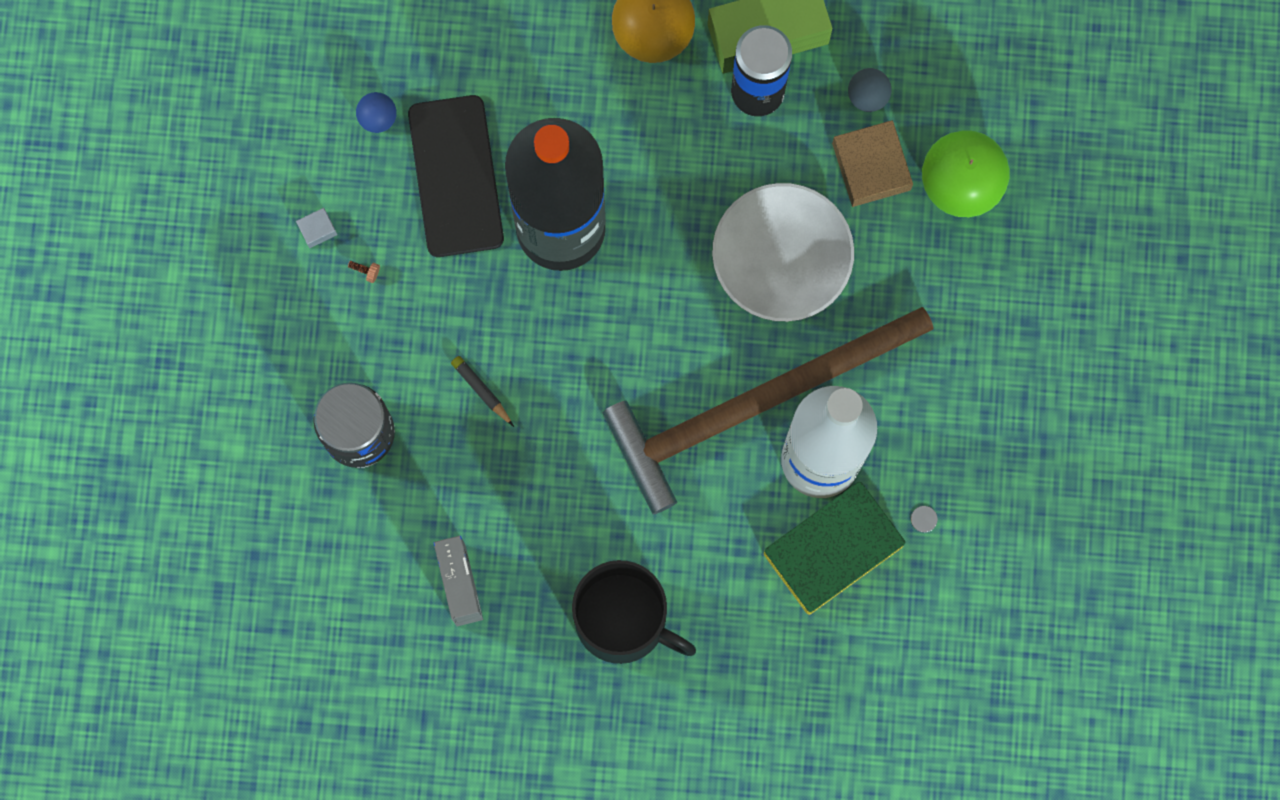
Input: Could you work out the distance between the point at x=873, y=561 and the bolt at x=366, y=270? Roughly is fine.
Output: about 0.6 m
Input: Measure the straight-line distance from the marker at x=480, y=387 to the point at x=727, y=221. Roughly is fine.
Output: about 0.3 m
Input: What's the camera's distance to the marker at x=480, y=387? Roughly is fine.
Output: about 2.6 m
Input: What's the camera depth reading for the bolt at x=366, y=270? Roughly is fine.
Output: about 2.6 m
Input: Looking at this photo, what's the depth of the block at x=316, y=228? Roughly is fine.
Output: about 2.6 m
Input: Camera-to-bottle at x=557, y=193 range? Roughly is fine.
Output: about 2.4 m
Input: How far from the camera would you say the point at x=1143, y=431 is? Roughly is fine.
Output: about 2.6 m
